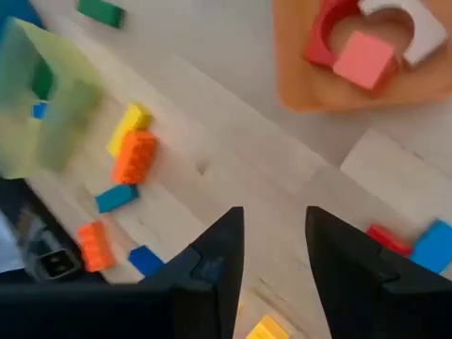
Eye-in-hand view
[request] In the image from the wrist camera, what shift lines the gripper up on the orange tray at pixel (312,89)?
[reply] 4.3 centimeters right, then 2.7 centimeters up.
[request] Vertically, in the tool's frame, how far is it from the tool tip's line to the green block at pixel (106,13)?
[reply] 10.4 centimeters up.
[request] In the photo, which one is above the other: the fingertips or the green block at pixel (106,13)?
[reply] The green block at pixel (106,13).
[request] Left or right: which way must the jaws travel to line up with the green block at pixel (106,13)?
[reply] Left.
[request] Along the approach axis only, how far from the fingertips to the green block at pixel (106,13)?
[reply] Around 32.0 centimeters.
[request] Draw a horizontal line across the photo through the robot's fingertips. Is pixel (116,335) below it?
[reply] Yes.
